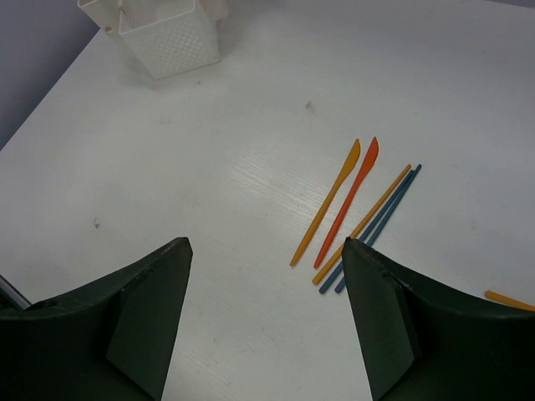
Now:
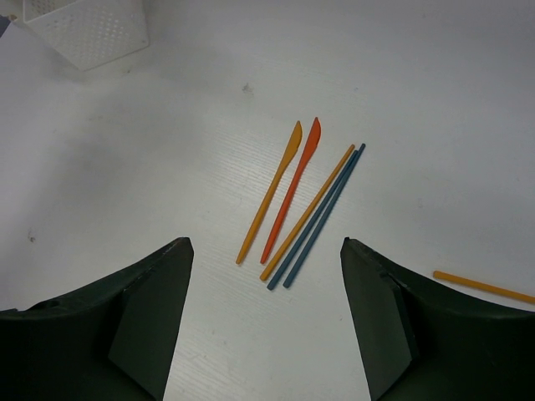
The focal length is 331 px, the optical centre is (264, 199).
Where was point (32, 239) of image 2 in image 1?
[97, 225]
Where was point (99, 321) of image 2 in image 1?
on the gripper
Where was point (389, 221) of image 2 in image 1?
[442, 239]
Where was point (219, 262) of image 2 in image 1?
[273, 263]
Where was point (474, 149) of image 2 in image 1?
[530, 178]
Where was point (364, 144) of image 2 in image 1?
[420, 164]
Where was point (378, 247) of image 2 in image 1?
[430, 263]
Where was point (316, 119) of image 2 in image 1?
[374, 138]
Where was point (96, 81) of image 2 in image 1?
[168, 89]
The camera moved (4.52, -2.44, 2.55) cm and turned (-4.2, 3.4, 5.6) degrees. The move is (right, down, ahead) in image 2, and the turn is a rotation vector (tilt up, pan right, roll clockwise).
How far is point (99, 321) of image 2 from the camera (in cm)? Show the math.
In image 1: it moves with the camera, so can't triangulate
Depth ≈ 6.9 cm
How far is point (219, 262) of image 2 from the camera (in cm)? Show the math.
In image 1: (273, 263)
Lens distortion: small
Corrected for the turn = (273, 263) rotated by (4.2, -3.4, -5.6) degrees = (258, 238)
Disparity in x = 258 − 219 = 39 px
Pixels from centre = 258 − 264 = -6 px
Depth = (focal length × move right − pixels from centre × move ahead) ÷ disparity = (331 × 4.52 − (-6) × 2.55) ÷ 39 = (1496.12 − (-15.3)) ÷ 39 = 1511.42 ÷ 39 = 38.8 cm
